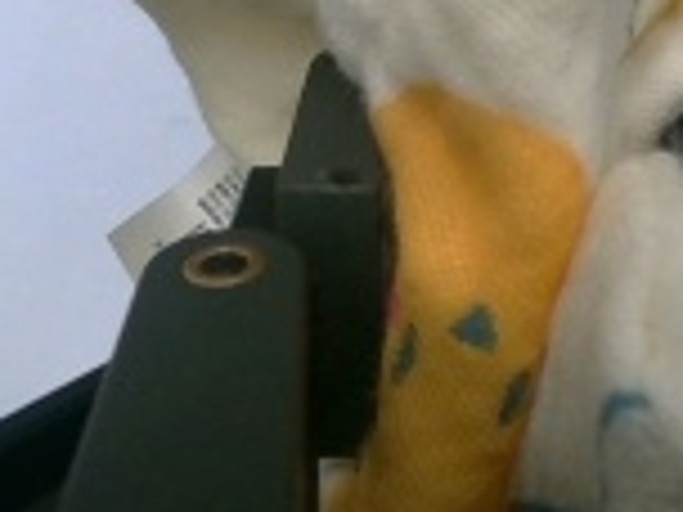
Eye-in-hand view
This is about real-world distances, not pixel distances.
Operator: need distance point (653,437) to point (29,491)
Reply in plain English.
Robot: Taking depth into account, point (653,437) and point (29,491) are 4.4 centimeters apart.
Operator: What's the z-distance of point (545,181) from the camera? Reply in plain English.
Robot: The distance from the camera to point (545,181) is 7.9 centimeters.
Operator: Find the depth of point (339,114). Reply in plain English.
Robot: From where the picture was taken, point (339,114) is about 9.4 centimeters away.
